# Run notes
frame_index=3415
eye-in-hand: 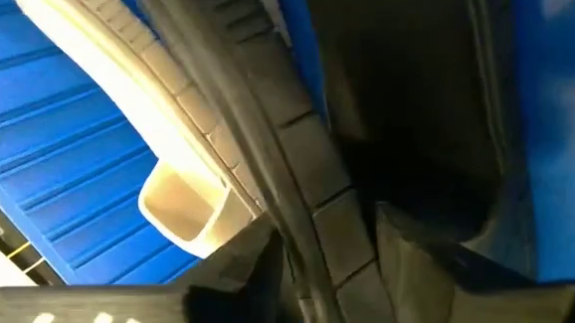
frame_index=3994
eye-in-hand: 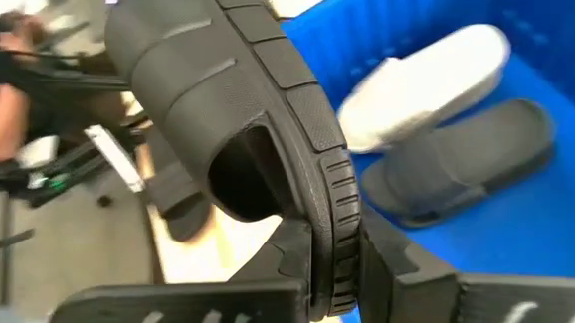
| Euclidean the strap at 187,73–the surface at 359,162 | 17.4 in |
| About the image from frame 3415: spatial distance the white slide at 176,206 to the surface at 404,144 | 6.1 in |
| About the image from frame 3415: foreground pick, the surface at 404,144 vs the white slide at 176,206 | The surface at 404,144 |
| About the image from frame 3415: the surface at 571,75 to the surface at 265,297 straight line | 4.7 in |
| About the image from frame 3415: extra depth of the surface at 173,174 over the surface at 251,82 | 5.5 in |
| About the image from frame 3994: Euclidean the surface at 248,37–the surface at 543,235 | 19.1 in |
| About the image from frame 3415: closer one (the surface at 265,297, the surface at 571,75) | The surface at 265,297 |
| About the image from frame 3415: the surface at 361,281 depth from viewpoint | 4.2 in |
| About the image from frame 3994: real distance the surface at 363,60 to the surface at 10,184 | 29.8 in |
